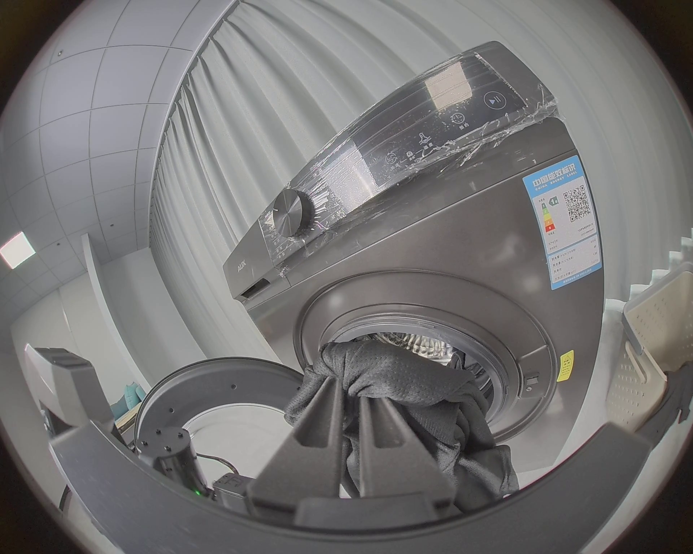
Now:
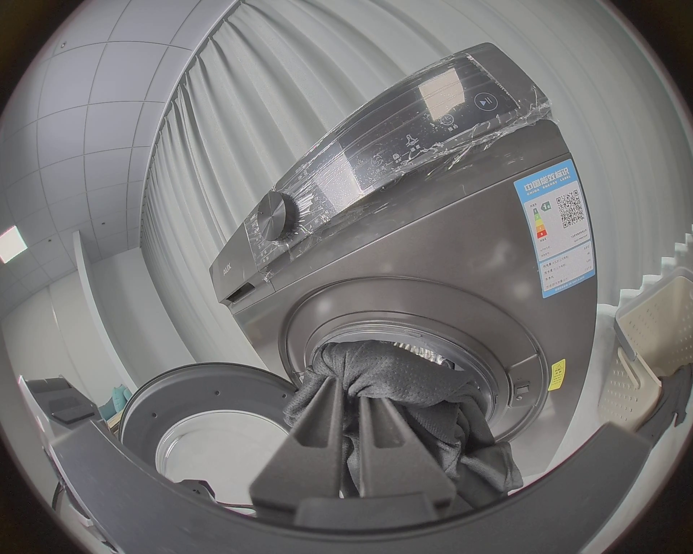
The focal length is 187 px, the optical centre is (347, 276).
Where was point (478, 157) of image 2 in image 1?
[488, 154]
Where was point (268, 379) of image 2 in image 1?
[283, 372]
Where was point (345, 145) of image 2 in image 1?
[359, 143]
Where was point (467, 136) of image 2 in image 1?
[477, 134]
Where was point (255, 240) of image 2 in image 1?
[270, 237]
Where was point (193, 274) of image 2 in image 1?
[203, 272]
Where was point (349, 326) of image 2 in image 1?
[364, 319]
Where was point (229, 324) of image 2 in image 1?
[241, 320]
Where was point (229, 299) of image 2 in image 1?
[243, 295]
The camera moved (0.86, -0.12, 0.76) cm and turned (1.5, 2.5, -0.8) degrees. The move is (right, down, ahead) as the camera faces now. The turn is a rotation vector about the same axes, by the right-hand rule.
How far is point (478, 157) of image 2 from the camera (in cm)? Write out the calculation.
Match in image 1: (488, 154)
Lens distortion: too large to triangulate
Depth ≈ 11.6 cm
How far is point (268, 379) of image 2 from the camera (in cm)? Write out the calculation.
Match in image 1: (283, 372)
Lens distortion: too large to triangulate
Depth ≈ 32.4 cm
